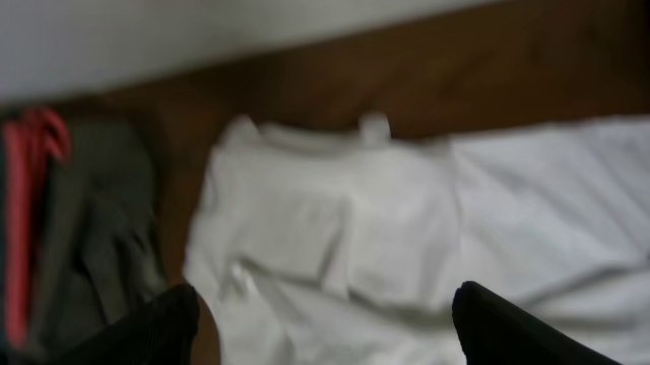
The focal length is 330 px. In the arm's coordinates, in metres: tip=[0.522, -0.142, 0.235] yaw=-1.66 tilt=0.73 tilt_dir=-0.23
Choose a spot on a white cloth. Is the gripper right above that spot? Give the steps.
White cloth: pixel (348, 224)
Going straight down, the gripper lands at: (296, 280)
Offset right in the picture ≈ 0.053 m
Offset up in the picture ≈ 0.057 m
Picture right, in the arm's axes = (cos(yaw), sin(yaw)) = (cos(-1.66), sin(-1.66)) = (-0.089, -0.996)
Picture up, in the arm's axes = (-sin(yaw), cos(yaw)) = (0.996, -0.089)
Move = offset right × picture right + offset up × picture up = 0.053 × (-0.089, -0.996) + 0.057 × (0.996, -0.089) = (0.052, -0.058) m
New position = tip + move = (0.522, -0.142) + (0.052, -0.058) = (0.574, -0.200) m
Distance to move = √(0.052² + (-0.058)²) = 0.078 m
Lined up (within 0.02 m)? 0.078 ≥ 0.02, so no
